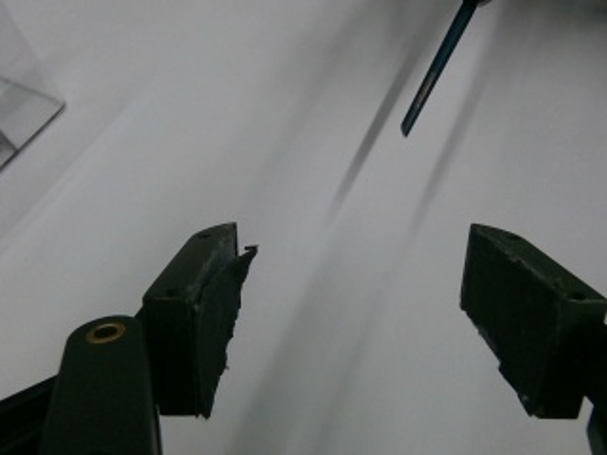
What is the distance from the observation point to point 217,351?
82mm

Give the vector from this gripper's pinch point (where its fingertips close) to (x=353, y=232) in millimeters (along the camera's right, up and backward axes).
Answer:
(14, 5, -106)

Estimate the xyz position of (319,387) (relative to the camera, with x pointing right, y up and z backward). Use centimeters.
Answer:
(0.7, -7.1, -18.1)

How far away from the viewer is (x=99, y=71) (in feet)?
0.894

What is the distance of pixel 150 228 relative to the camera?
217 mm

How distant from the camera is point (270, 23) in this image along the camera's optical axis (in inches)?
11.87

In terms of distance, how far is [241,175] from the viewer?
0.769ft

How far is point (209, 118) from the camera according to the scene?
25.5 centimetres

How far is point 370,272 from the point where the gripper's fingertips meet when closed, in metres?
0.098

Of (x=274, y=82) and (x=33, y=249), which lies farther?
(x=274, y=82)

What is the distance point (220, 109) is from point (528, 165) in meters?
0.191

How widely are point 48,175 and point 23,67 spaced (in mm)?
57

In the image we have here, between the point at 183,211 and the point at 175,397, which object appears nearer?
the point at 175,397

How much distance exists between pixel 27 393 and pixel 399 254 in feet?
0.576

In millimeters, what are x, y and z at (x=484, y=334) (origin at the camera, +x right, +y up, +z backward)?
(41, -24, -91)

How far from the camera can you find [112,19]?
0.299 meters

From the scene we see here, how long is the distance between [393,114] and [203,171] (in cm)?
12.3

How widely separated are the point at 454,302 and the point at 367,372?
5.6 centimetres

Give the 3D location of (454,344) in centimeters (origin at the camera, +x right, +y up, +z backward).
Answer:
(7.1, -5.5, -19.0)

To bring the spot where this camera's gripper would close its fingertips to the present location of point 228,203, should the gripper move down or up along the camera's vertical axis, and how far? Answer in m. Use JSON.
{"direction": "up", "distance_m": 0.020}

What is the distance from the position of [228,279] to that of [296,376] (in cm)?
10.8

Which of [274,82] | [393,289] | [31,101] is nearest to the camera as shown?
[393,289]

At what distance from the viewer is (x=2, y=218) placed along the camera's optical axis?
218 mm

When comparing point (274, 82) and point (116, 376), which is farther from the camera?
point (274, 82)

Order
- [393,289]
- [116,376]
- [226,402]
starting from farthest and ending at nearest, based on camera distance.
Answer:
[393,289], [226,402], [116,376]

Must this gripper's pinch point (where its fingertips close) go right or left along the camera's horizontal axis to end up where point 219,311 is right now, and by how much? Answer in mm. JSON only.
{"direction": "left", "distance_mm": 30}

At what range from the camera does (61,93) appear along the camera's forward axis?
26.1 cm
